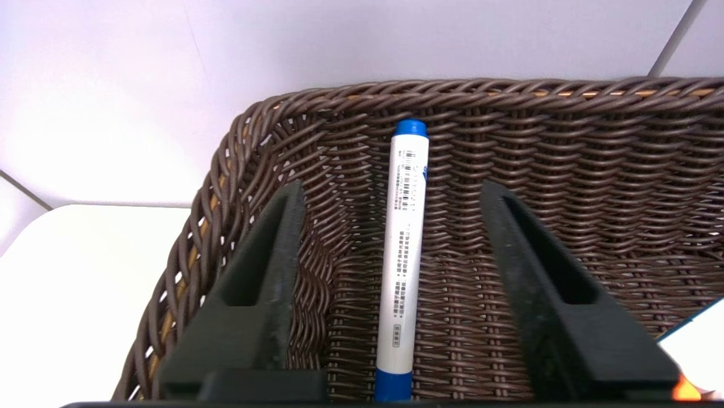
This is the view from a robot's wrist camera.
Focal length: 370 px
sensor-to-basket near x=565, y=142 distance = 6.5 inches.
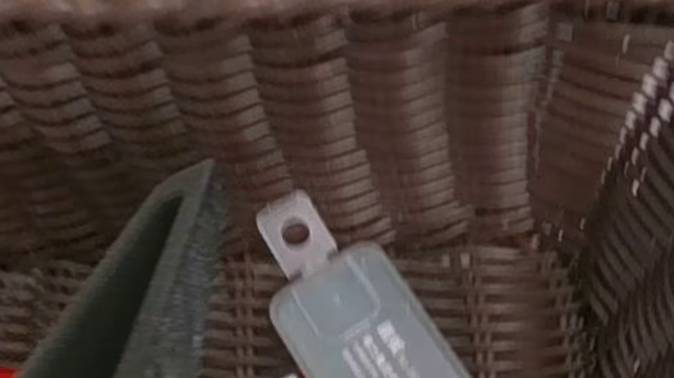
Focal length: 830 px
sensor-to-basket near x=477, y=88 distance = 7.7 inches.
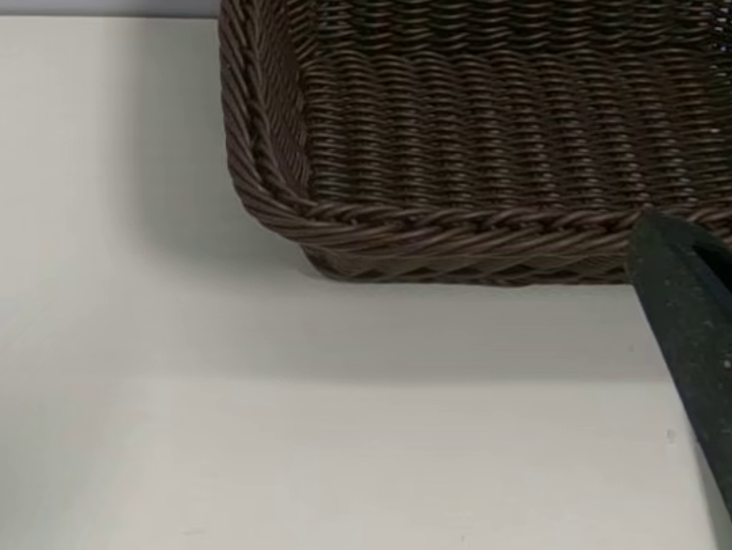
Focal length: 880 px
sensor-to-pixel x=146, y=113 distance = 17.2 inches.
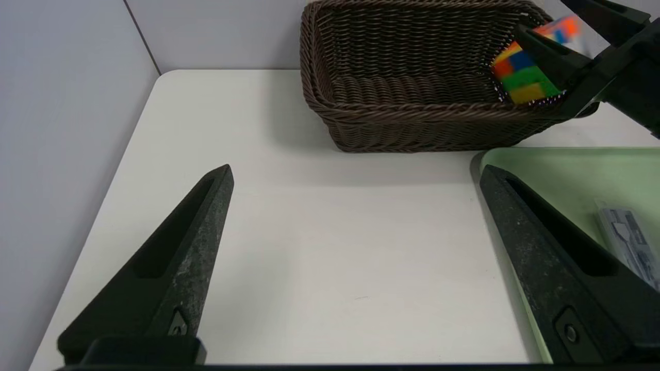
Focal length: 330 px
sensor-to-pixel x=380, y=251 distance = 13.2 inches.
